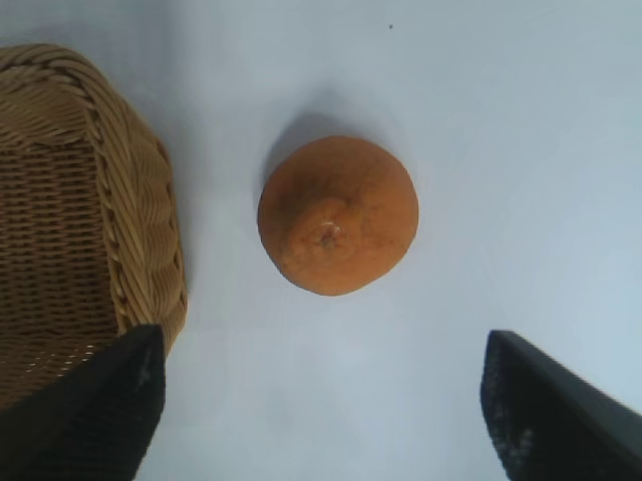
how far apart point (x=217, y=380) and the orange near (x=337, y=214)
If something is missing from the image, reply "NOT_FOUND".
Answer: 15.9cm
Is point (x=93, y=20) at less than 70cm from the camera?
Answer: yes
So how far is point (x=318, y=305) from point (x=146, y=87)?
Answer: 16.5cm
